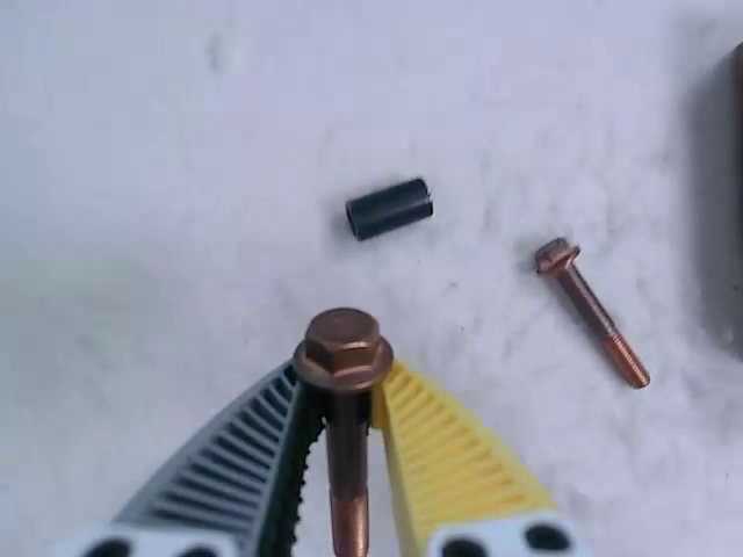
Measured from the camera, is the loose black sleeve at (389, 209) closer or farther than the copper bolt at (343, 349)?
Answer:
Farther.
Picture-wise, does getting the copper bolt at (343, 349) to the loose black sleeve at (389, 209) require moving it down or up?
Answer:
Up.
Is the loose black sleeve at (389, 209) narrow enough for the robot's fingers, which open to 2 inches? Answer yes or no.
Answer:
Yes.
